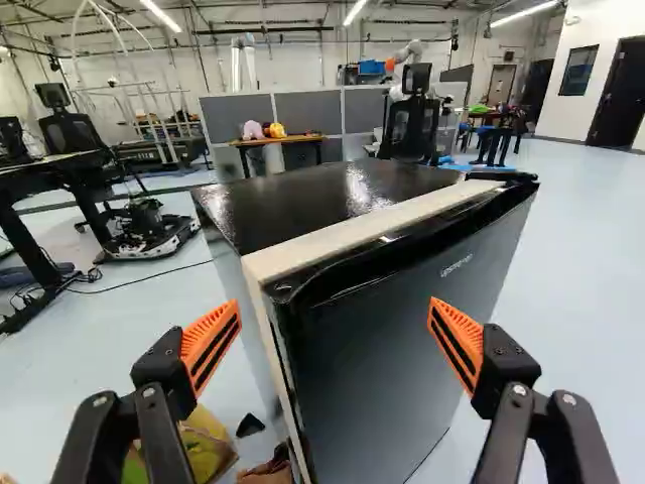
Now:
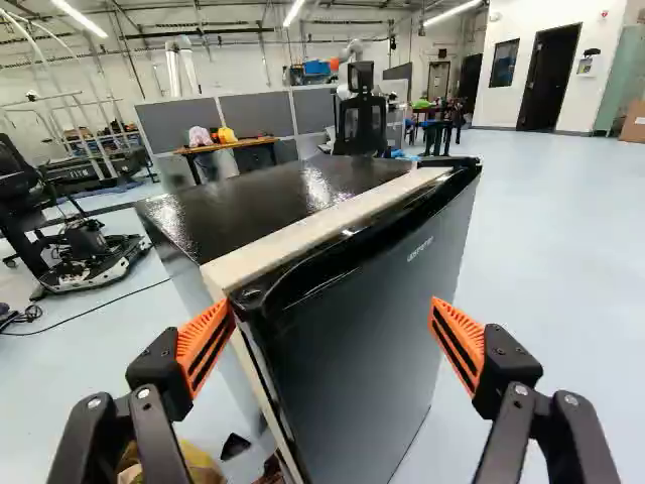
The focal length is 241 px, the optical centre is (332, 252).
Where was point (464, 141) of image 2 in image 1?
[523, 151]
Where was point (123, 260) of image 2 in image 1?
[175, 238]
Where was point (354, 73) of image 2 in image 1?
[409, 74]
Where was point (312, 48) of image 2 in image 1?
[370, 48]
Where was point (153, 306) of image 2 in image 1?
[195, 283]
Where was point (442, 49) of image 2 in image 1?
[509, 52]
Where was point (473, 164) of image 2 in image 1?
[529, 181]
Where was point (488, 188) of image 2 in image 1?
[545, 205]
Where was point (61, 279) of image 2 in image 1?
[121, 248]
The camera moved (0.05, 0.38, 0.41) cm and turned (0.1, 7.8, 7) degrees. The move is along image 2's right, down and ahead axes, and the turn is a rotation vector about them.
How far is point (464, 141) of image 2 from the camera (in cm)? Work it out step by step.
Same point in image 1: (523, 151)
Lens distortion: small
Without the rotation = (523, 151) rotated by (-0.1, -7.8, -7) degrees = (462, 142)
Disparity in x = 462 - 464 = -2 px, too small to triangulate
Depth by eye ≈ 539.2 cm
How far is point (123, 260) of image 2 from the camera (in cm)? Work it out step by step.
Same point in image 1: (175, 238)
Lens distortion: small
Without the rotation = (175, 238) rotated by (-0.1, -7.8, -7) degrees = (123, 260)
Disparity in x = 123 - 123 = 0 px, too small to triangulate
Depth by eye ≈ 170.7 cm
